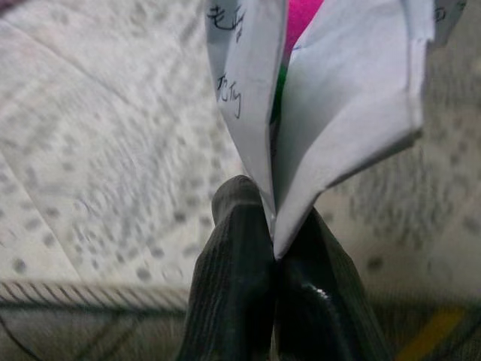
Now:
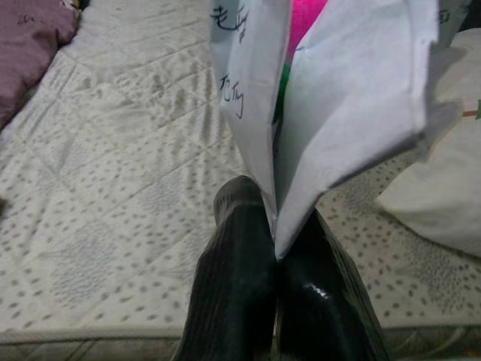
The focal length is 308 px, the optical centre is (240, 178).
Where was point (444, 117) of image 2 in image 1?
out of view
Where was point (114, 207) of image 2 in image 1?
[15, 108]
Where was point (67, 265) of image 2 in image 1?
out of view
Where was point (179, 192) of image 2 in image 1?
[122, 89]
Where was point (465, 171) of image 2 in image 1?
out of view
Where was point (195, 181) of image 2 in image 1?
[151, 78]
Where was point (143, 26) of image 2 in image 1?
out of view
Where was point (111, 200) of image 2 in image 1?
[16, 100]
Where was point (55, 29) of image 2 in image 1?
out of view
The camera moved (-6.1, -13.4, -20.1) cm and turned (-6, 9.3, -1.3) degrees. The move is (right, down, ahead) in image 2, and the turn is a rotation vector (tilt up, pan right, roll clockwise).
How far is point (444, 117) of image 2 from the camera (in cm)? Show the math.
Same point in image 1: out of view, so can't triangulate
Depth ~ 47.2 cm
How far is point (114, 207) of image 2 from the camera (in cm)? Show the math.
Same point in image 1: (15, 108)
Lens distortion: small
With the camera's turn undone = (15, 108) rotated by (6, -9.3, 1.3) degrees = (-81, 52)
Shift in x = -81 - 114 = -195 px
Pixels from centre = -81 - 240 = -321 px
Depth = (focal length * move right - pixels from centre * move ahead) / shift = (308 * (-6.1) - (-321) * (-20.1)) / (-195) = (-1878.8 - 6452.1) / (-195) = -8330.9 / (-195) = 42.7 cm
